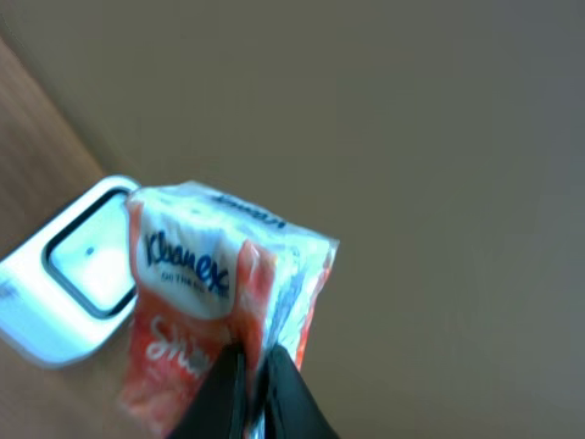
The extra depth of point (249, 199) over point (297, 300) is 11 inches.
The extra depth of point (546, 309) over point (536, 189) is 2 inches.
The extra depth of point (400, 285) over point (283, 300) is 11 inches.
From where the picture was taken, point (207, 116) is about 13 inches away.
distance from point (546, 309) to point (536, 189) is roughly 5 inches
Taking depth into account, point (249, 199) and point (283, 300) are 11 inches apart.
